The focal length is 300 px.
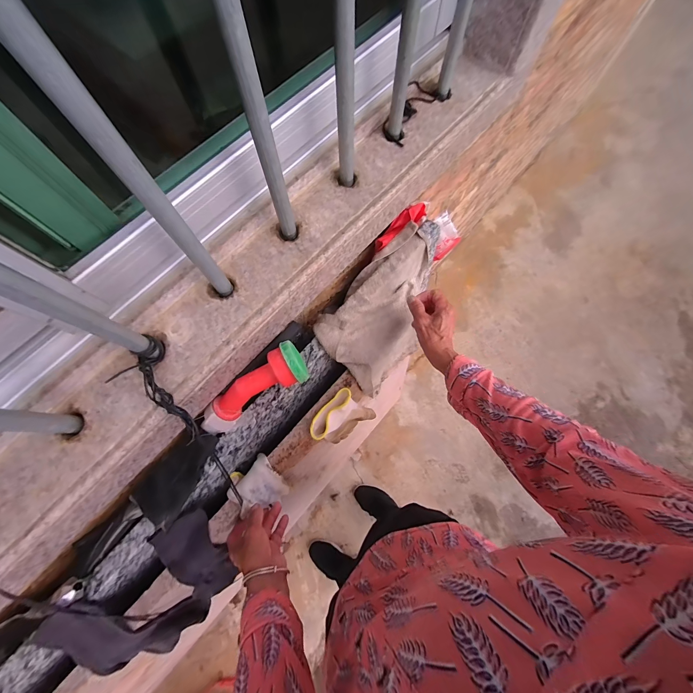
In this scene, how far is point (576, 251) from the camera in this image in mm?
1452

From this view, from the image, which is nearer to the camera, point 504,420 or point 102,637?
point 504,420

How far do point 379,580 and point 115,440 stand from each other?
0.34 meters

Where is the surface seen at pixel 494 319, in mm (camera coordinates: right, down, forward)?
(656, -119, 1336)

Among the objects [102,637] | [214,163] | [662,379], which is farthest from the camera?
[662,379]

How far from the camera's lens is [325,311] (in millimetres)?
608

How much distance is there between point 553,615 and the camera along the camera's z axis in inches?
6.71

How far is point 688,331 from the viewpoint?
1.31m

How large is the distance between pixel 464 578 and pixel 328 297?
0.46m

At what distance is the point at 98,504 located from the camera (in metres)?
0.37

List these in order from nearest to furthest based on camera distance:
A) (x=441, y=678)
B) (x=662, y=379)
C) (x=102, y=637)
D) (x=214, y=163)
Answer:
(x=441, y=678)
(x=214, y=163)
(x=102, y=637)
(x=662, y=379)

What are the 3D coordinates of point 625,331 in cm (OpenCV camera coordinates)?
(118.4, -6.5, 128.4)

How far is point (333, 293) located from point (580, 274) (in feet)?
4.59

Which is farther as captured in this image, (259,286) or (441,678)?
(259,286)

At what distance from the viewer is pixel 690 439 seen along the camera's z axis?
3.770 ft

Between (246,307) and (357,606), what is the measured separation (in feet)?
1.21

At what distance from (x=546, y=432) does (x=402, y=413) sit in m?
0.88

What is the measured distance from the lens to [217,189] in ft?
1.17

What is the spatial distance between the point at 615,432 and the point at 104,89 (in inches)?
72.46

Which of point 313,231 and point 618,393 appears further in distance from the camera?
point 618,393

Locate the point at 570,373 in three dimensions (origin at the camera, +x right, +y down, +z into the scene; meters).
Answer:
(0.940, 0.115, 1.270)

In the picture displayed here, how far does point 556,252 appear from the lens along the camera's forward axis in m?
1.44

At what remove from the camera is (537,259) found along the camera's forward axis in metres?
1.43
